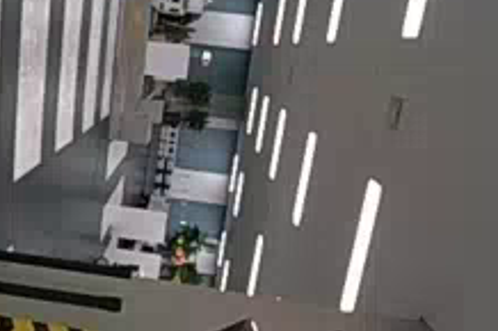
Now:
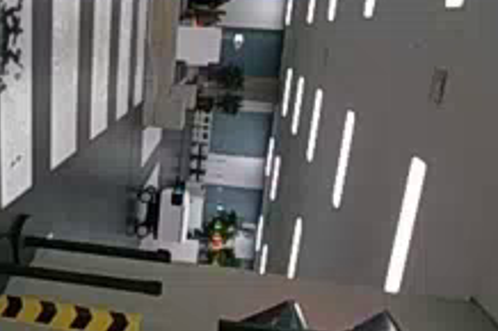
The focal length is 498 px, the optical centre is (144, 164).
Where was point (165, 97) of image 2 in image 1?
[132, 111]
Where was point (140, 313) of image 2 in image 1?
[99, 330]
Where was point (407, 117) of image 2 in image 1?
[365, 140]
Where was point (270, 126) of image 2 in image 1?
[235, 144]
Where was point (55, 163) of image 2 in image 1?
[19, 174]
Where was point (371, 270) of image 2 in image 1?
[327, 289]
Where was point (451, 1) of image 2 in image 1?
[407, 31]
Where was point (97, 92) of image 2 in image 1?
[63, 104]
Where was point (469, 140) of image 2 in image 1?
[421, 165]
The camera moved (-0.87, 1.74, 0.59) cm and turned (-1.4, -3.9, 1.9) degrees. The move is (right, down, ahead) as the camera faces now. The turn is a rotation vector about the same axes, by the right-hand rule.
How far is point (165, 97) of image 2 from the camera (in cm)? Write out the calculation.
Match in image 1: (132, 111)
Lens distortion: small
Corrected for the turn = (132, 111) rotated by (1.4, 3.9, -1.9) degrees = (164, 98)
Shift in x = 164 - 165 = -1 px, too small to triangulate
Depth by eye ~ 715.4 cm
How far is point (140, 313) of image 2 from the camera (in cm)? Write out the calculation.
Match in image 1: (99, 330)
Lens distortion: small
Corrected for the turn = (99, 330) rotated by (1.4, 3.9, -1.9) degrees = (138, 317)
Shift in y = 317 - 313 = 4 px, too small to triangulate
Depth by eye ~ 262.5 cm
